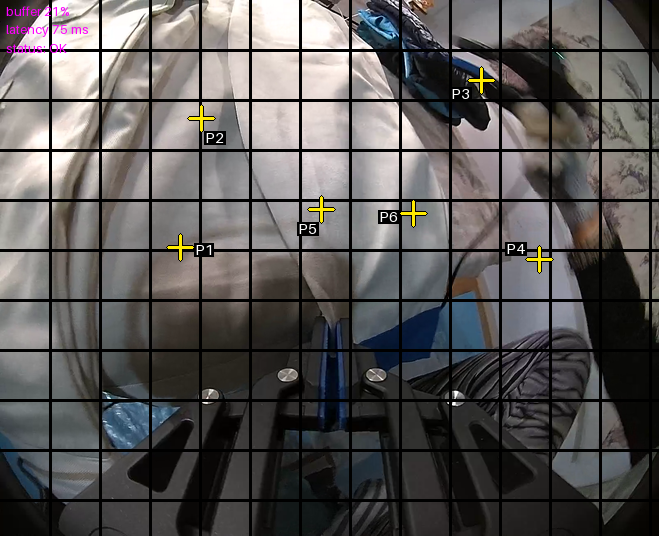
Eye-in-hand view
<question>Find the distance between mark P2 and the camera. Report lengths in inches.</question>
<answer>4.3 inches.</answer>
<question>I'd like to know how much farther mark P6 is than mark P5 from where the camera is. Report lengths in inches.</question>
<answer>1.2 inches.</answer>
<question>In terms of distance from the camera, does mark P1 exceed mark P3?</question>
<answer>No.</answer>
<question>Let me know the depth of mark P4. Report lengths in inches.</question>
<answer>31.5 inches.</answer>
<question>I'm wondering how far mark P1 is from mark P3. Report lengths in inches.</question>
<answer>11.7 inches.</answer>
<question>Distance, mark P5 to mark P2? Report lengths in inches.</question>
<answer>3.4 inches.</answer>
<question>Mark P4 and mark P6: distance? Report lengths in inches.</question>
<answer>40.8 inches.</answer>
